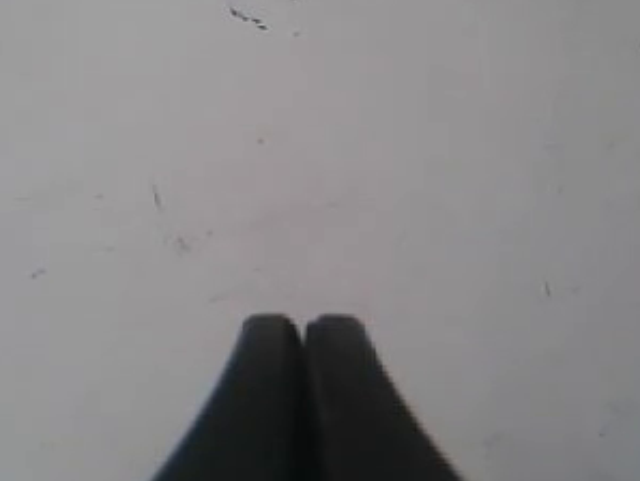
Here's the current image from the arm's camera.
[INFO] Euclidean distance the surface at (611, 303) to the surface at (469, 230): 3.7 cm.
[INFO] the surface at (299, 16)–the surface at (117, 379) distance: 12.6 cm.
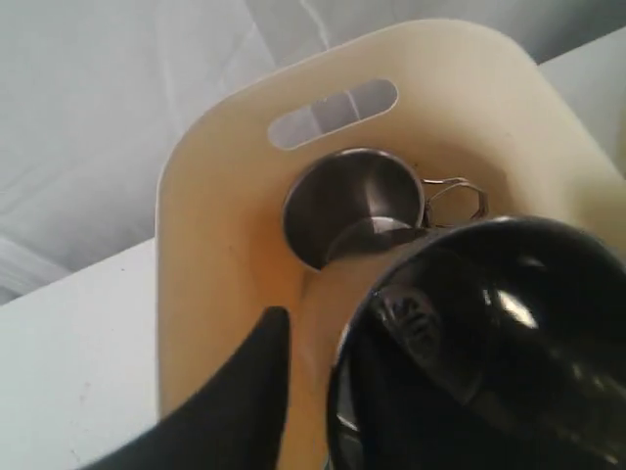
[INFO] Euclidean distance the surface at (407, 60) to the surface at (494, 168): 7.5 cm.
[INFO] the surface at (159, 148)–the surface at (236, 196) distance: 16.8 cm.
